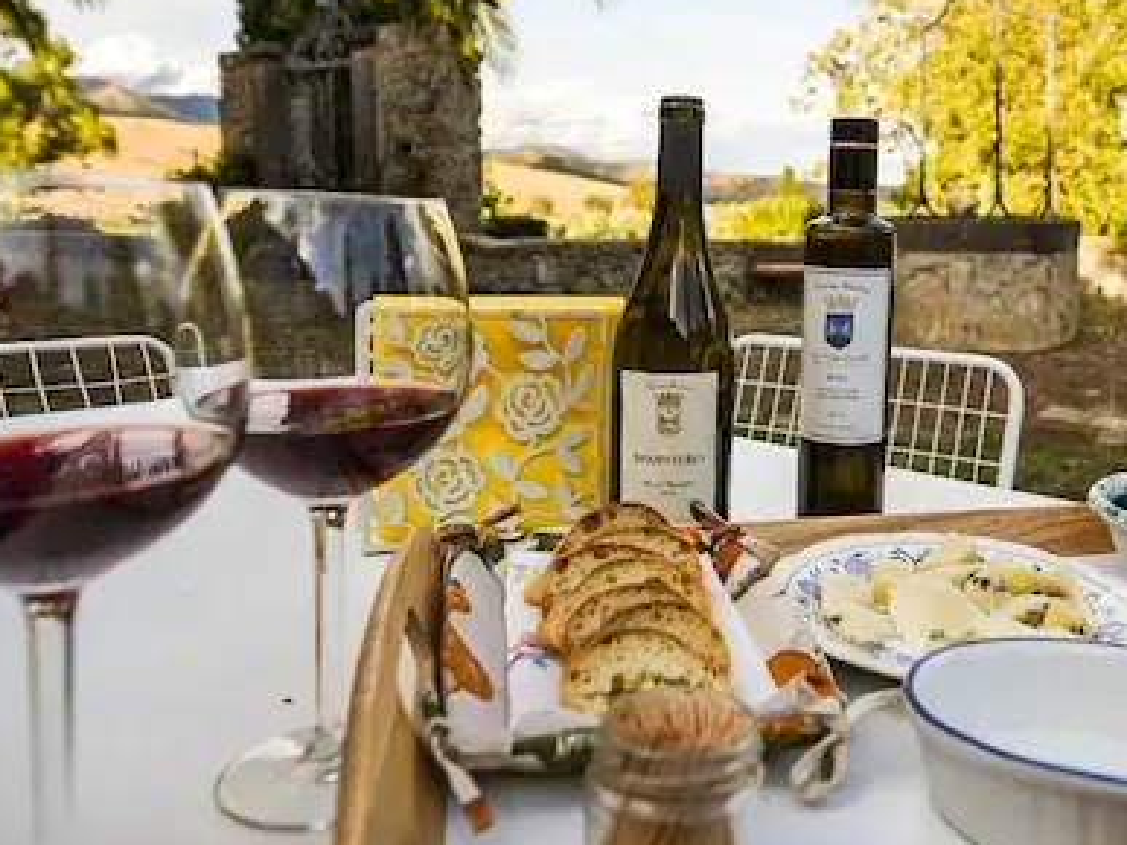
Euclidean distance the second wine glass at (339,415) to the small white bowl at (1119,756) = 32.2 cm.
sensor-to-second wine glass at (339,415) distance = 55.7 cm.
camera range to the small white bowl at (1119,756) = 52.6 cm.
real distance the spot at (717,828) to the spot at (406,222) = 30.8 cm.
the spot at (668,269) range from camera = 89.2 cm.
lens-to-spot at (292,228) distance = 58.2 cm.
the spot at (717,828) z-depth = 42.3 cm.
